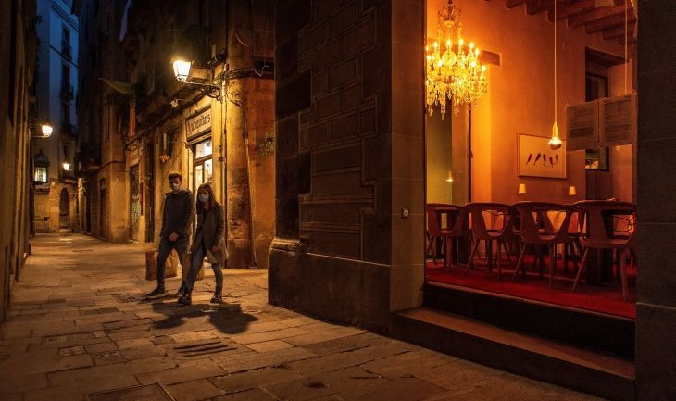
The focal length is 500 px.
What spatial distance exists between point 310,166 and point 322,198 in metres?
0.56

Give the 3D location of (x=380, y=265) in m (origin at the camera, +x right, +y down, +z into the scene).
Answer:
(0.46, 0.71, 5.48)

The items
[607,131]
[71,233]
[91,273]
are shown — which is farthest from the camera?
[71,233]

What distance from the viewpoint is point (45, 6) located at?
35188 mm

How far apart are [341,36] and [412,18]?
0.99 meters

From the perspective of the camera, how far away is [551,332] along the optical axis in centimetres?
426

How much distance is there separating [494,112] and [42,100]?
35.1 meters

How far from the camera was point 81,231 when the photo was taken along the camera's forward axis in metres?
36.5

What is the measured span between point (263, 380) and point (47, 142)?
126ft

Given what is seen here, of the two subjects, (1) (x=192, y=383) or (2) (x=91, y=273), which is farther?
(2) (x=91, y=273)

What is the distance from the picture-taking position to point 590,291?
5305 mm

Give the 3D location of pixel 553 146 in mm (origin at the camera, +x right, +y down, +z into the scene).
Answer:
(4437, -1107, 10328)

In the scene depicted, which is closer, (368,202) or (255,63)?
(368,202)

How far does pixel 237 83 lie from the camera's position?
11.9 m

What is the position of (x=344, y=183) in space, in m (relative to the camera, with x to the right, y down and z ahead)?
(0.07, -0.20, 6.11)

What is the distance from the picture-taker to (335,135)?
6266mm

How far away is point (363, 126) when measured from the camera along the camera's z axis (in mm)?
5812

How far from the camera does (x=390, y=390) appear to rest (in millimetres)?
3846

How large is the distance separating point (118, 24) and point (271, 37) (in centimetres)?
1483

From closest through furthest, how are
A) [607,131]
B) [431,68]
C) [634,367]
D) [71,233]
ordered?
[634,367] → [607,131] → [431,68] → [71,233]

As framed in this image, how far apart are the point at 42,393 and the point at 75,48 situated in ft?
144

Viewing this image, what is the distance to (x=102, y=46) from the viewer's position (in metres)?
26.1

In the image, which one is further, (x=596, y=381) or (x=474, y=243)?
(x=474, y=243)
